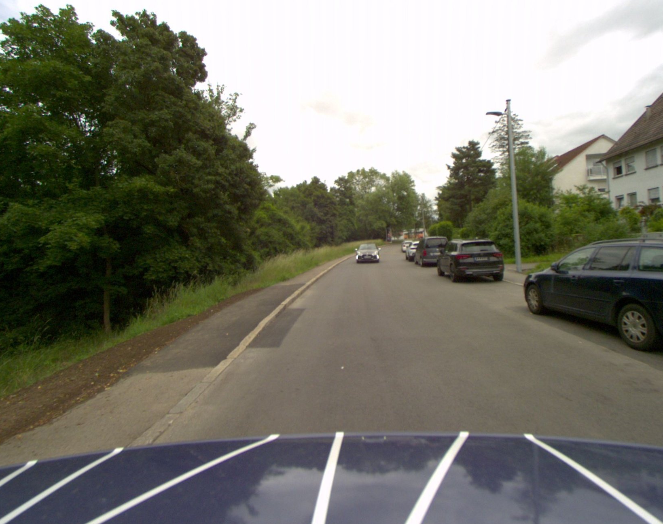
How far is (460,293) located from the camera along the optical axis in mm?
14357

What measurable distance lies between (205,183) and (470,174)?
5345 centimetres

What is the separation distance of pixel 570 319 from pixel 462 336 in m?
2.31

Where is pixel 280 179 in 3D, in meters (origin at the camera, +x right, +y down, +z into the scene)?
(-4.44, -7.34, 32.37)

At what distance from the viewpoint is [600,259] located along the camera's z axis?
13.9 meters

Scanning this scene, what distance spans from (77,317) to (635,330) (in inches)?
753

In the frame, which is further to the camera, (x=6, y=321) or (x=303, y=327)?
(x=6, y=321)

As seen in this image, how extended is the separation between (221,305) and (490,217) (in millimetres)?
22454

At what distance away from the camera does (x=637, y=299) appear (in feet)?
16.2

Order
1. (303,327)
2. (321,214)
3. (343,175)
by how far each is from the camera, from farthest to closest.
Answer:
(343,175)
(321,214)
(303,327)

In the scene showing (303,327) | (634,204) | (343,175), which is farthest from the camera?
(343,175)

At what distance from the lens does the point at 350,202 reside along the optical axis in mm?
70455

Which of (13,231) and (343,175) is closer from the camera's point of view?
(13,231)

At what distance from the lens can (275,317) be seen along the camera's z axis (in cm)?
848

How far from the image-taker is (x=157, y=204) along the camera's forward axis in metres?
13.4

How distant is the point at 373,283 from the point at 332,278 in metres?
2.29

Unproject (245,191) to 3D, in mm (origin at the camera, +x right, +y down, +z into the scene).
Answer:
(-3539, -2920, 15201)

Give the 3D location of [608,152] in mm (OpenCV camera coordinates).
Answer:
(29612, -11626, 38105)

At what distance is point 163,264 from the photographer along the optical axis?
13.6 metres

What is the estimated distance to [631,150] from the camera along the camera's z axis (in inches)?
1140

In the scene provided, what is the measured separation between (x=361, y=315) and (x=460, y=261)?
4832 mm

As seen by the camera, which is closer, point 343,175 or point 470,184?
point 470,184

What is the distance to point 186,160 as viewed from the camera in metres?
12.6
